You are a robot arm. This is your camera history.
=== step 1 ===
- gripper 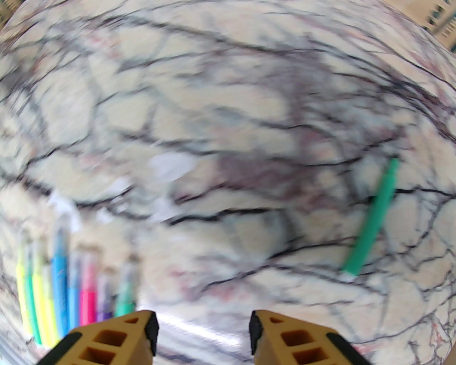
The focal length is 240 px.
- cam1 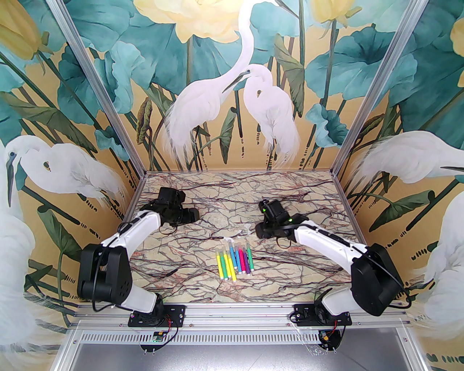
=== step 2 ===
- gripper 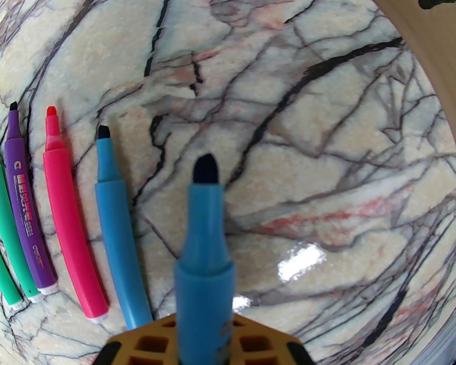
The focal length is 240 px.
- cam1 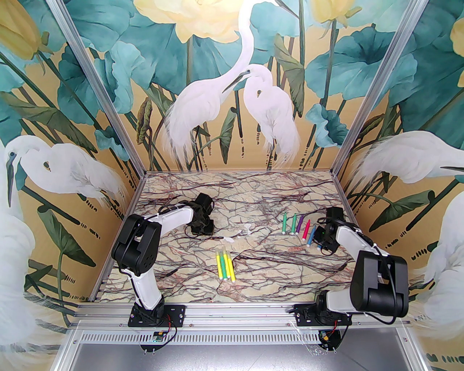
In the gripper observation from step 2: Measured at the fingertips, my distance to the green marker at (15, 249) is 12.9cm.
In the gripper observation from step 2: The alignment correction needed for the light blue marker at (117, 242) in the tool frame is 4.2cm to the left and 1.5cm up.
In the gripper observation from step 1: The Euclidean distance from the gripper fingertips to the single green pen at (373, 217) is 15.5cm.
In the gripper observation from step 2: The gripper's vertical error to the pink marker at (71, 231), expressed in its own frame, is 1.6cm up.
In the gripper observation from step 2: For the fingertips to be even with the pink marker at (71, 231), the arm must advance 2.5cm.
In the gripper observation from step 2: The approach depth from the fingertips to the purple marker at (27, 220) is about 3.0cm.
